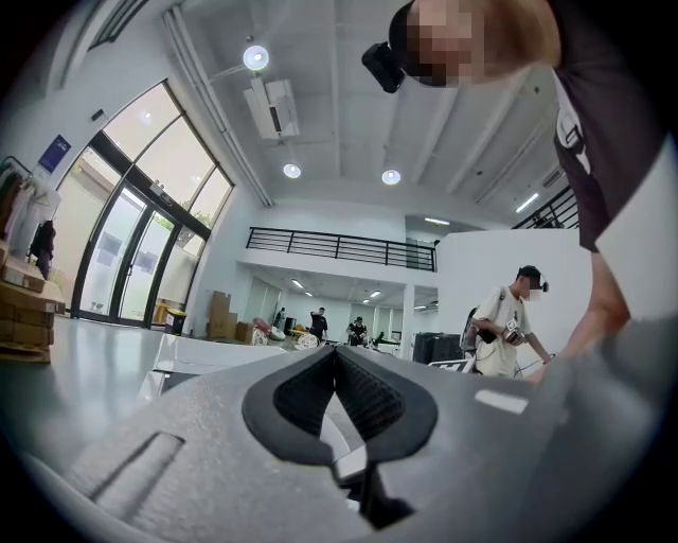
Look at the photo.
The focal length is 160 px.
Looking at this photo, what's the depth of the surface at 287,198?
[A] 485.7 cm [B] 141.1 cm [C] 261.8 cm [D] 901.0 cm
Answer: A
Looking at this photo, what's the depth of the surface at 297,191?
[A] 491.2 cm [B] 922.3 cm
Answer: A
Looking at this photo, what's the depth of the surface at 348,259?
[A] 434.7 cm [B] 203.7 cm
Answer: A
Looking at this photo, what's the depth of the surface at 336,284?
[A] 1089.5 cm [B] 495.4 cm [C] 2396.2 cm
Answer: B
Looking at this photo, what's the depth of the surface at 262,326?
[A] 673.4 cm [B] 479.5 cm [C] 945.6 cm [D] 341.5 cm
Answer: B
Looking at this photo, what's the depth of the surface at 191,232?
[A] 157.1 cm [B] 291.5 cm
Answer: B
